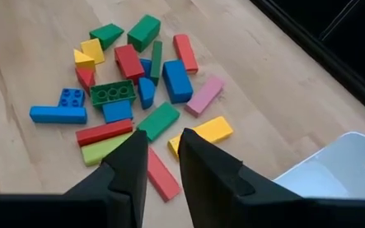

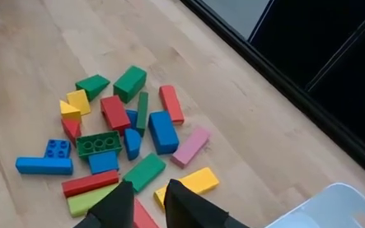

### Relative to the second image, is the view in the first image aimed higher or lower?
Lower.

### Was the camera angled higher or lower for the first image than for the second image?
Lower.

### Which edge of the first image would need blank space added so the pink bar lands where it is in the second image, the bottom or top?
Top.

